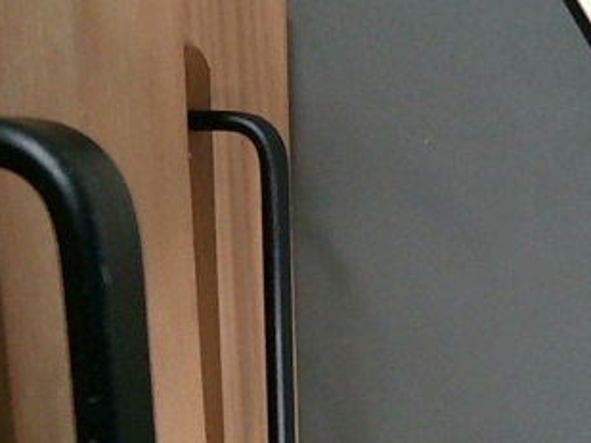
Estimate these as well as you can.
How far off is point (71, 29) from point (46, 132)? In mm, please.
I get 74 mm.
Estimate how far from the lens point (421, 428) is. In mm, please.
Estimated at 389 mm.
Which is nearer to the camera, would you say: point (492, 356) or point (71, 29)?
I'd say point (71, 29).
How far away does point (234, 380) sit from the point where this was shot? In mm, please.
About 292 mm from the camera.
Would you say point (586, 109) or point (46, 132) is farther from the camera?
Farther: point (586, 109)
